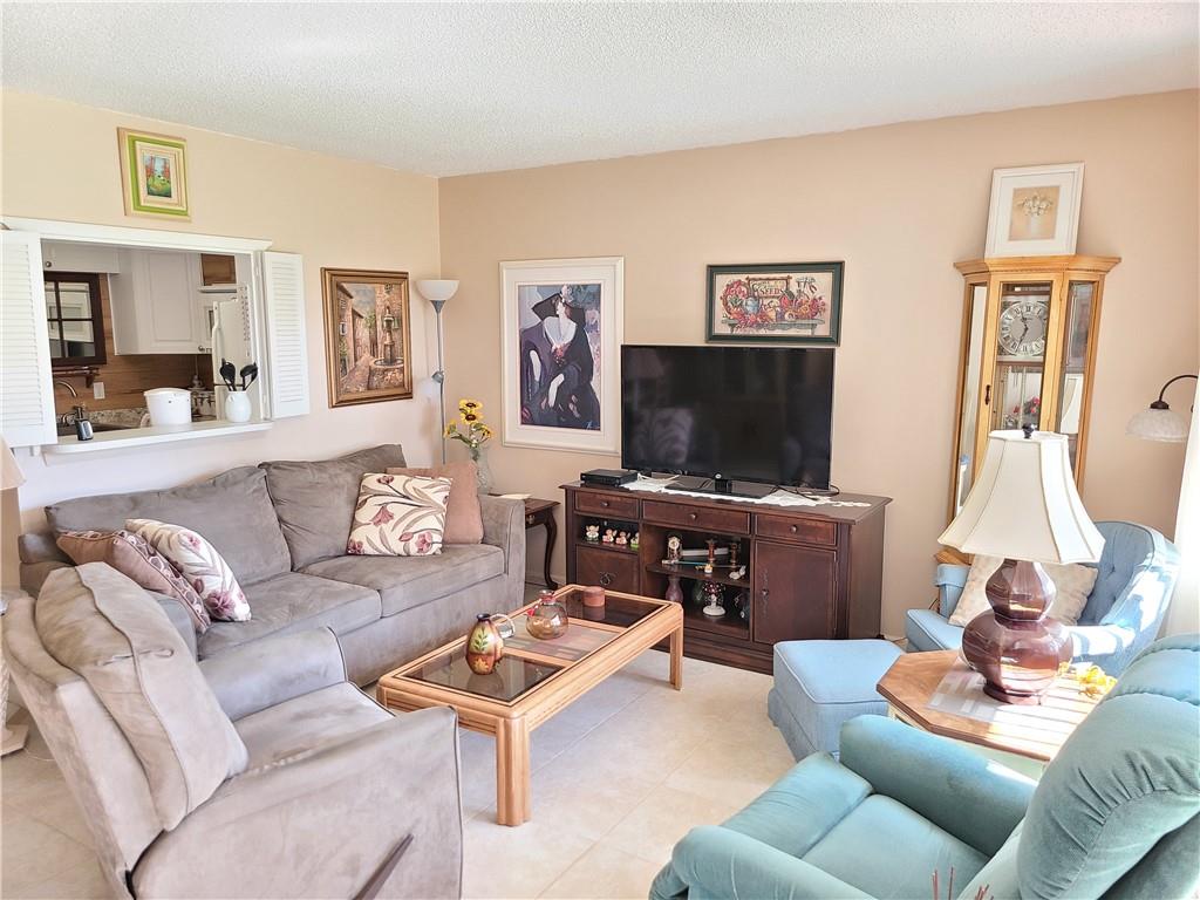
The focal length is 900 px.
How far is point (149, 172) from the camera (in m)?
4.03
